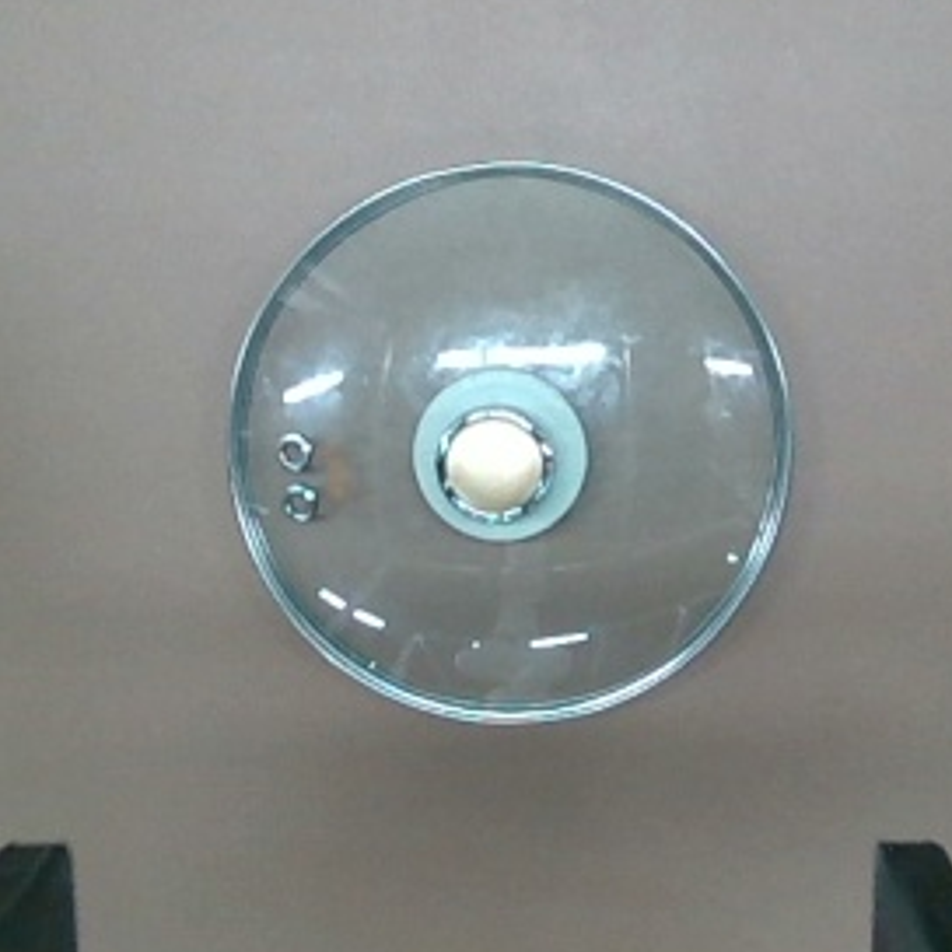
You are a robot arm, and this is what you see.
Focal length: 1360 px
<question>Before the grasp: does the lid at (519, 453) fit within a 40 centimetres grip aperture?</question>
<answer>Yes.</answer>
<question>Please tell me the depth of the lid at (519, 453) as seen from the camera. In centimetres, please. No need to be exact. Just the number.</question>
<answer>54</answer>
